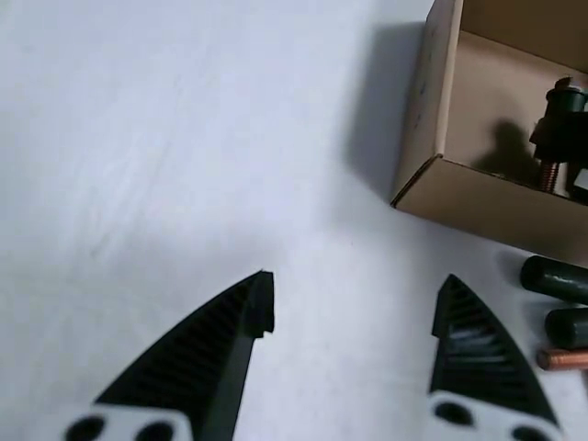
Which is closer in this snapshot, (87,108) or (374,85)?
(87,108)

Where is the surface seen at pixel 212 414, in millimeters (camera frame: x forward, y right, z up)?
(81, -16, -38)

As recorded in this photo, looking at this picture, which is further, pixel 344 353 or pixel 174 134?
pixel 174 134

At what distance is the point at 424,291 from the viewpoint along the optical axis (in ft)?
0.687

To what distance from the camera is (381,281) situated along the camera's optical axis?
208 mm

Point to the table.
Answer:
(184, 139)

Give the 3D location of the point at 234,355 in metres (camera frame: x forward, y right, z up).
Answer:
(0.097, -0.014, -0.031)

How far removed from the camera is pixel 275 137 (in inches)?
9.41

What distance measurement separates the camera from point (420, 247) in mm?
221

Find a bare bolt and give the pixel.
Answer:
(562, 359)

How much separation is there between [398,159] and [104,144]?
0.163 metres

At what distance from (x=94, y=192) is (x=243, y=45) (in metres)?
0.136

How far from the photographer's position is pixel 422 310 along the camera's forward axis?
0.670 ft

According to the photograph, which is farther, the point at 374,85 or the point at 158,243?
the point at 374,85

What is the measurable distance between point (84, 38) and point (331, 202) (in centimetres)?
17.9

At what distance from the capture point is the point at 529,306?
0.705ft

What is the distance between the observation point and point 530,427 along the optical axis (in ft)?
0.240

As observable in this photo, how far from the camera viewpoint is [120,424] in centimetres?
7.4

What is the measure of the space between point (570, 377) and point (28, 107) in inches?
12.14
